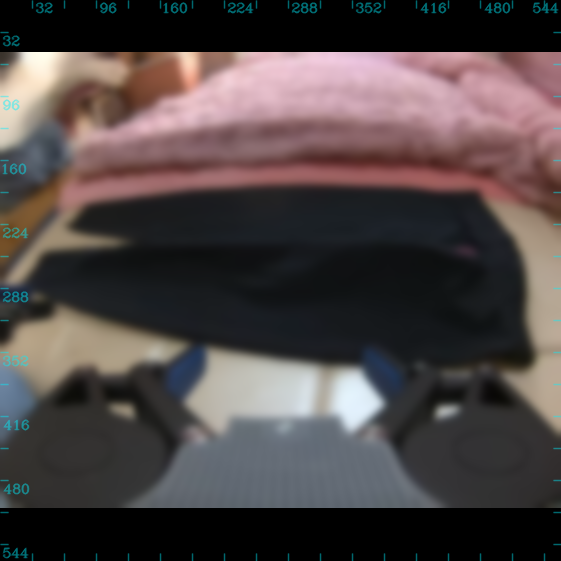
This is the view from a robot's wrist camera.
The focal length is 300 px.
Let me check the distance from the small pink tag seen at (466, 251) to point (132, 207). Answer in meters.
0.624m

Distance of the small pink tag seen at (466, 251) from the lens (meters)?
0.321m

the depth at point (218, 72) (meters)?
1.829m

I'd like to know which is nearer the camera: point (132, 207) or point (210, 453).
point (210, 453)

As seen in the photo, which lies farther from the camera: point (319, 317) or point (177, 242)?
point (177, 242)

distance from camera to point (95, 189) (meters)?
0.666m

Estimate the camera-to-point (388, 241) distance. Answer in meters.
0.335m

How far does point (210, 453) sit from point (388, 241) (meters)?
0.328m

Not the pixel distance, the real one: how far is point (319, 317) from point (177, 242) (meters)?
0.244m

